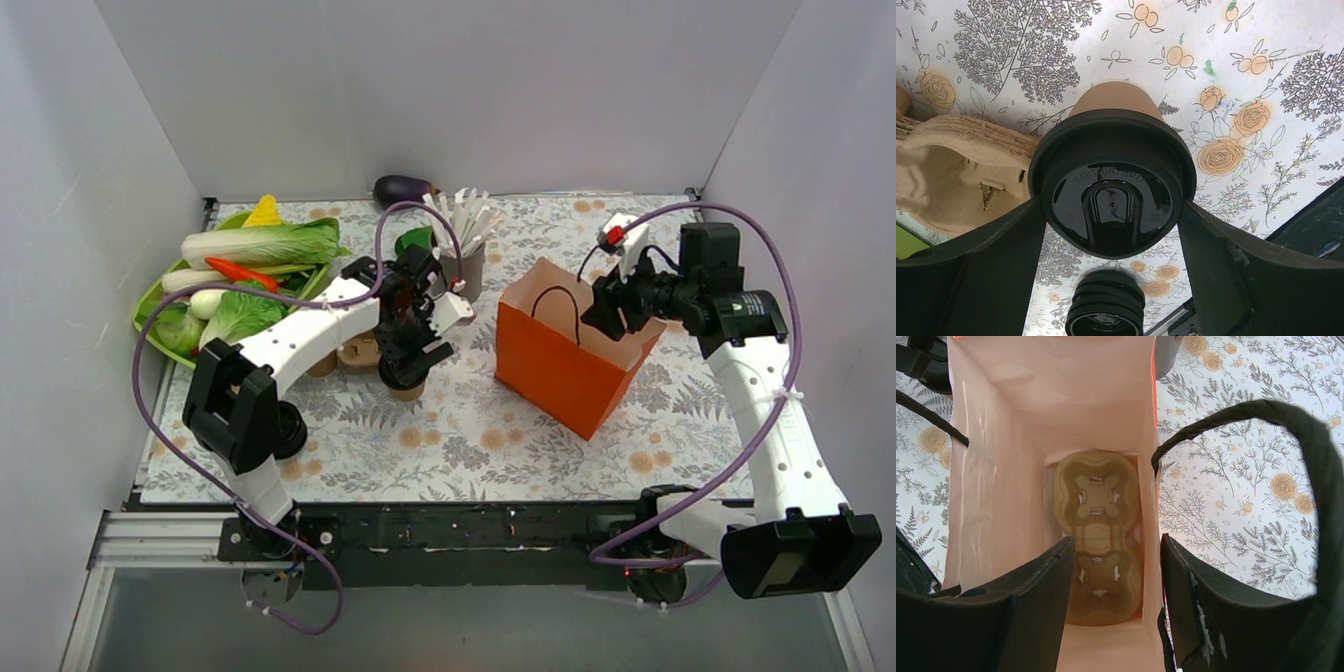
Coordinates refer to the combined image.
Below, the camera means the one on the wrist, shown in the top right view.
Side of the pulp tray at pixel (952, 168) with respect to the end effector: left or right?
Left
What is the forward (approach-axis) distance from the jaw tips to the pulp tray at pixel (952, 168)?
0.054 meters
